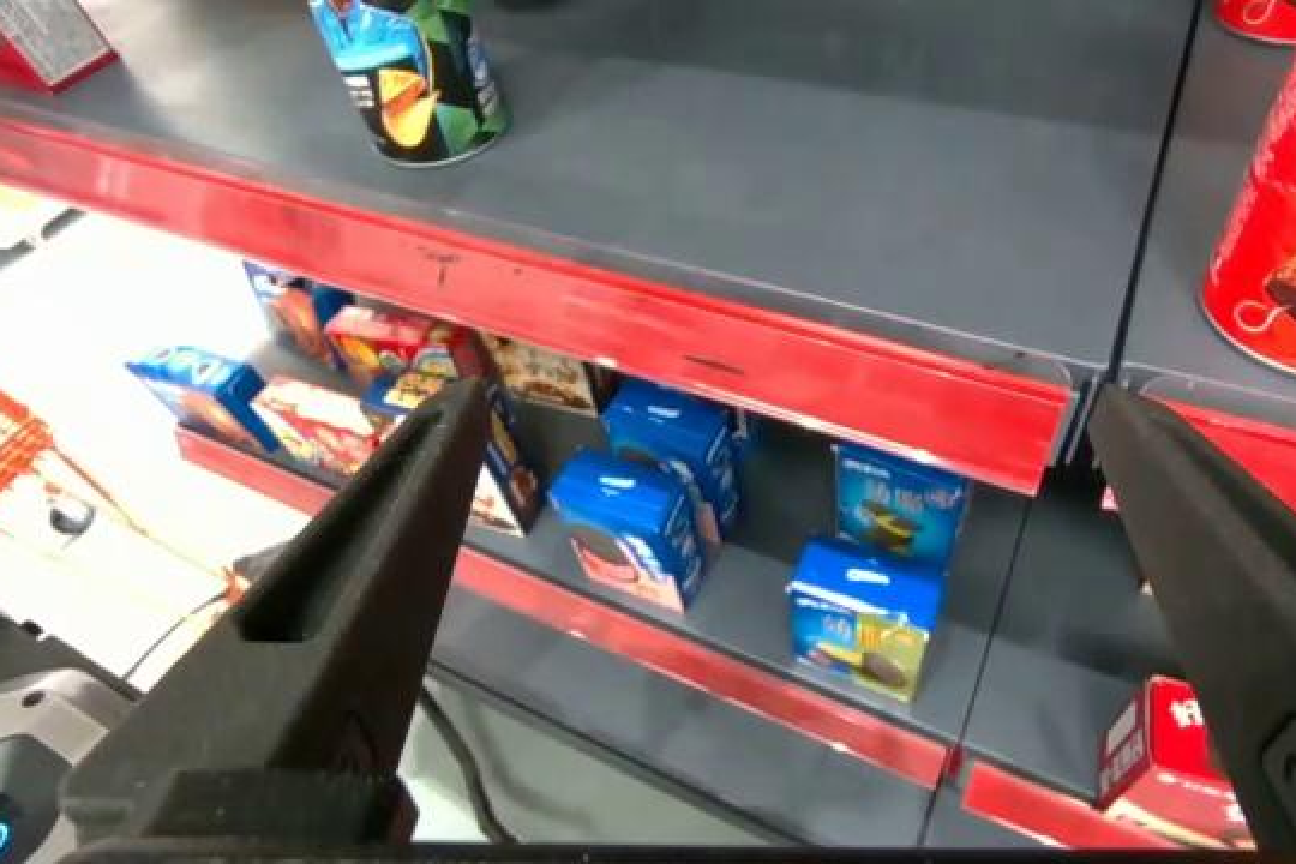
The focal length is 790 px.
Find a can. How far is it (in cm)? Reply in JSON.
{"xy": [411, 58], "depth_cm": 33.2}
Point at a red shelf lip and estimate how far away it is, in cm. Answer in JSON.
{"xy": [865, 735], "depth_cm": 61.8}
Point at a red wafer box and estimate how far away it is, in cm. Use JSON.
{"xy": [42, 46], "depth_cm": 44.7}
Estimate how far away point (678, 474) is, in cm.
62.0
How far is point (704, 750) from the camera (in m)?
0.98
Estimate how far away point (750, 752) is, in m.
0.97
